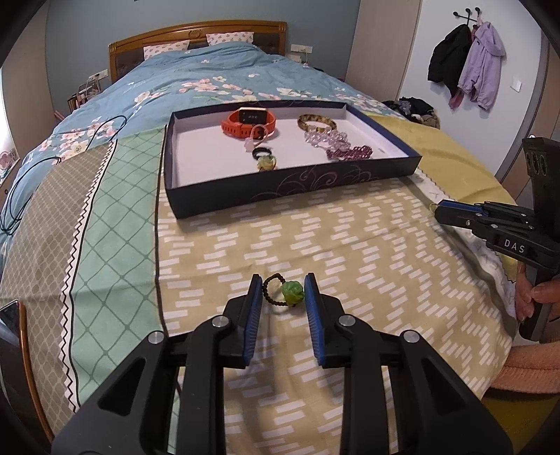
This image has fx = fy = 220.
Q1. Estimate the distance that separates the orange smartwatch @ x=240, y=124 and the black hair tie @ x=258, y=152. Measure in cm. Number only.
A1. 5.0

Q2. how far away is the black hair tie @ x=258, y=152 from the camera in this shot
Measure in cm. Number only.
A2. 23.5

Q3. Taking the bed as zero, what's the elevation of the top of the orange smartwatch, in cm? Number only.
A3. 2.4

